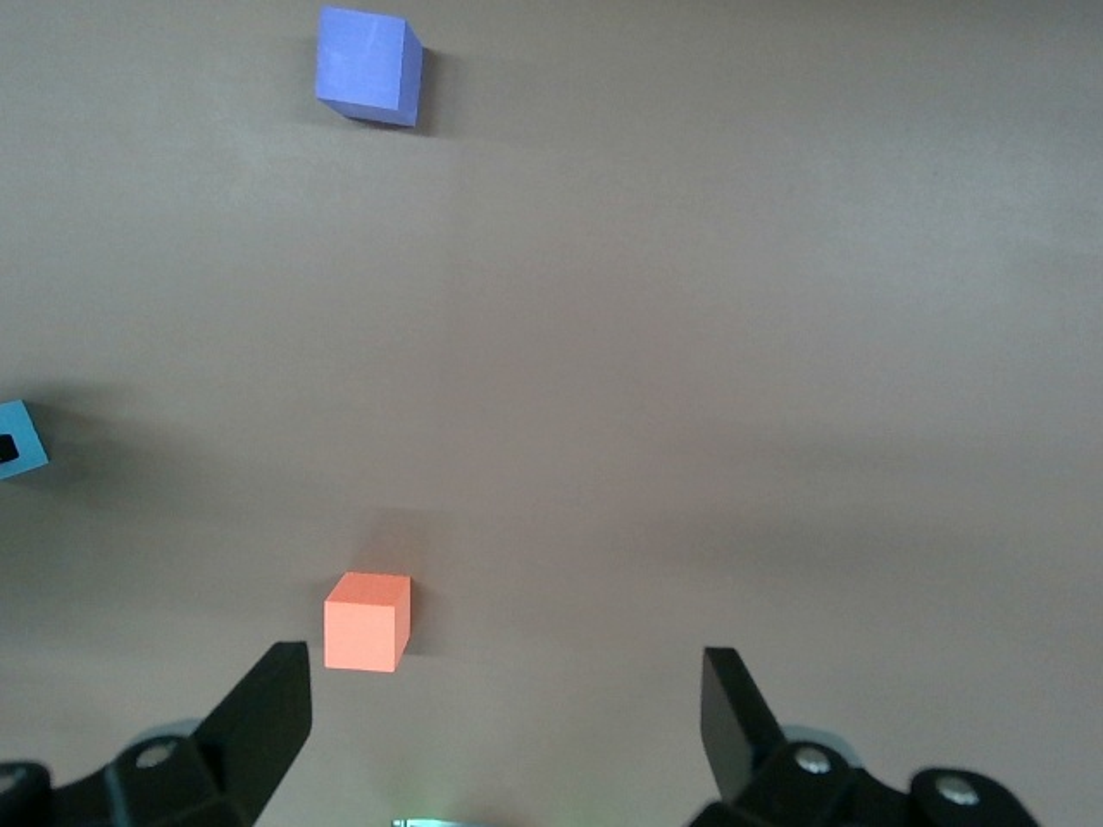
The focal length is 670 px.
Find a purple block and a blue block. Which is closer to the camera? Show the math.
Purple block: at (366, 62), depth ≈ 46.4 cm
Blue block: at (19, 438), depth ≈ 57.6 cm
Depths: 46.4 < 57.6
Answer: purple block
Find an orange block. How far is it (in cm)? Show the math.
Pixel: (366, 619)
Endpoints: (363, 671), (370, 573)
Apparent span = sqrt((370 - 363)^2 + (671 - 573)^2) = 98 px
True span ≈ 8.4 cm
Depth = focal length * true span / apparent span = 670 * 8.4 / 98 = 57.4 cm
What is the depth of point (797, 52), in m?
0.517
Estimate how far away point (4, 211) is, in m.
0.546
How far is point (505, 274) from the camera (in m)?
0.556
